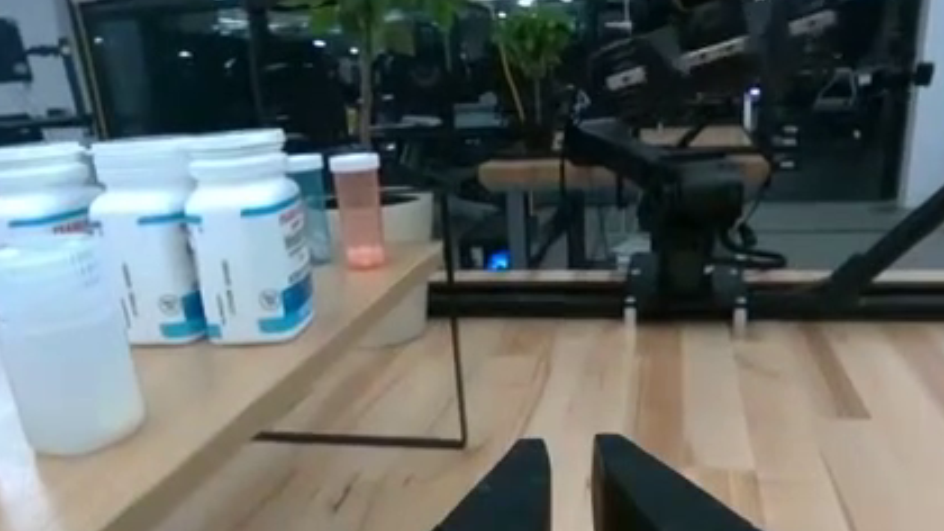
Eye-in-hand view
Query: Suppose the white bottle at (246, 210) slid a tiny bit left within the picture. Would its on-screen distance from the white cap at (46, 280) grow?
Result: no
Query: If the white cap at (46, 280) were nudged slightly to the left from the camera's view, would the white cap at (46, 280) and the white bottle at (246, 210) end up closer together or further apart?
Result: further apart
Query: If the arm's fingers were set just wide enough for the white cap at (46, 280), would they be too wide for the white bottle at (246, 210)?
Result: no
